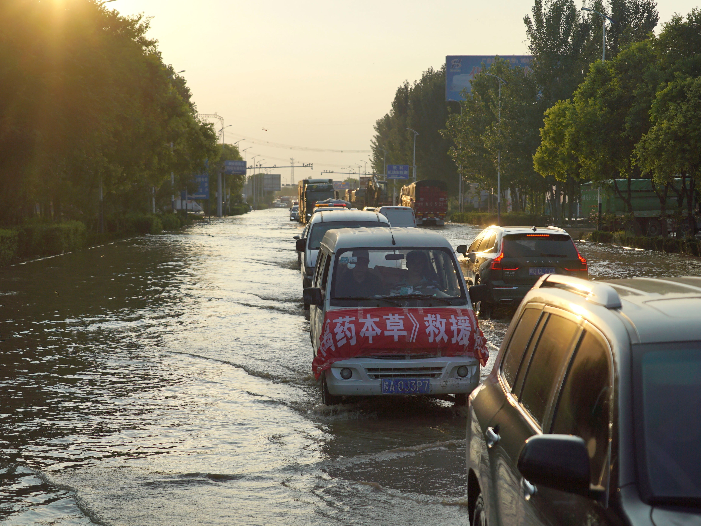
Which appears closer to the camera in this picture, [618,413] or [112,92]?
[618,413]

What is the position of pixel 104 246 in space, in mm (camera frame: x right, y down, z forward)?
(-10819, -702, 37352)

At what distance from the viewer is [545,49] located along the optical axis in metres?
56.6

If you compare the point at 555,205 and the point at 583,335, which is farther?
the point at 555,205

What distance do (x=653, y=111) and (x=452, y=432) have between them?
26053mm

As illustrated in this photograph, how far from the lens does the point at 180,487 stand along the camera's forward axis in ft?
19.5

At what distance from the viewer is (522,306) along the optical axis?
13.1 ft

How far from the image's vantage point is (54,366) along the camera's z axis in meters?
10.5

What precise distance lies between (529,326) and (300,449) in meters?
3.59

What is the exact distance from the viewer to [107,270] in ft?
80.8

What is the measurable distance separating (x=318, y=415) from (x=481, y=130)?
64.7 meters

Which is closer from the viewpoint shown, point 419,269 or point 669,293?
point 669,293

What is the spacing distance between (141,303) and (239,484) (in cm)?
1137

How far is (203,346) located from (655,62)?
93.5 ft

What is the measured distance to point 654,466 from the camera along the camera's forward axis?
2.40 m

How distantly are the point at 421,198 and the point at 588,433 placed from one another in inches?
2497

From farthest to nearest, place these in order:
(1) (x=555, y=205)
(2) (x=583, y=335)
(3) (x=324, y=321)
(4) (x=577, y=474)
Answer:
(1) (x=555, y=205)
(3) (x=324, y=321)
(2) (x=583, y=335)
(4) (x=577, y=474)

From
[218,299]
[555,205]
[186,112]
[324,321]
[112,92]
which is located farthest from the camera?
[555,205]

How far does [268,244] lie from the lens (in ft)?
127

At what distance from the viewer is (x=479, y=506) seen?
3929mm

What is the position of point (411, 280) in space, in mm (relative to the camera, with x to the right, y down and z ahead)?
(619, 174, 8681)

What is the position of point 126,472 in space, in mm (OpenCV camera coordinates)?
(-1655, 1548, 6282)

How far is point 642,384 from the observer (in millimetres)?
2518
